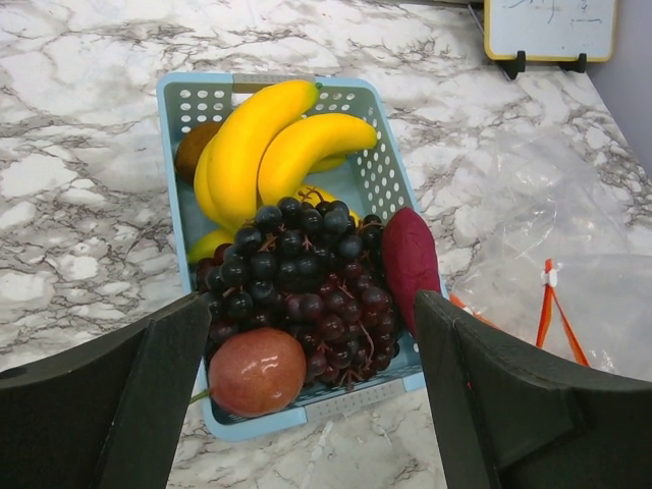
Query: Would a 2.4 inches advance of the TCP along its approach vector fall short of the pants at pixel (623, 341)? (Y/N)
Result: not in frame
Query: Please say distance from gripper finger tip until the magenta oval vegetable. Answer in inches.
Result: 7.1 inches
Query: Point to a small round red fruit.
Result: (257, 370)
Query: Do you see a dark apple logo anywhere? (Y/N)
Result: N
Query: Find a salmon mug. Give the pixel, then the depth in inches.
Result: not in frame
